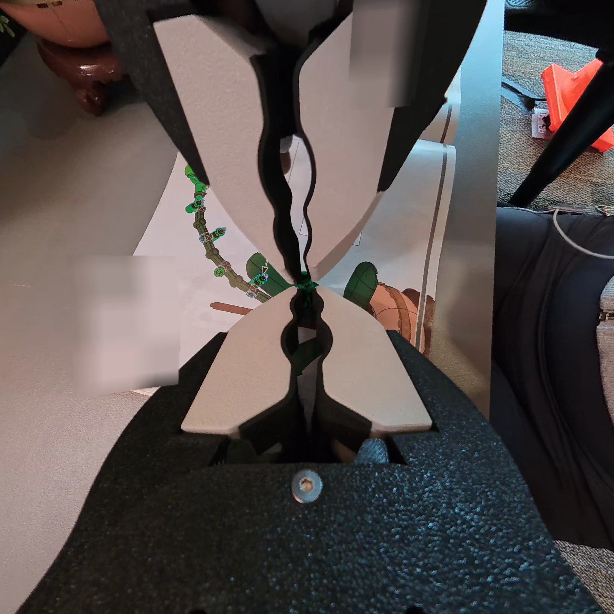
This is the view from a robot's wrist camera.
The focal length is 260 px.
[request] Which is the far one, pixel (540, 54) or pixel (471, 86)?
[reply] Pixel (540, 54).
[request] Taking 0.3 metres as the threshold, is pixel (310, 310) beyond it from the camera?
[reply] No.
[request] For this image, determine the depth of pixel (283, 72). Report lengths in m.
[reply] 0.079 metres.
